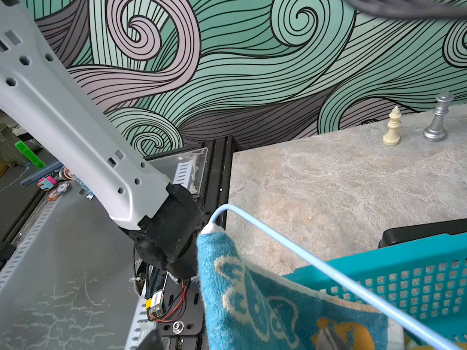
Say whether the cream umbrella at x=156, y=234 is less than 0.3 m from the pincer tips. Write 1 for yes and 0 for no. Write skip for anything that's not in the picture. skip
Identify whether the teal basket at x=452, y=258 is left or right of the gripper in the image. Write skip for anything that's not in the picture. right
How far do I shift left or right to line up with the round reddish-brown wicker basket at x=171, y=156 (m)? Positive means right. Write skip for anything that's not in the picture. skip
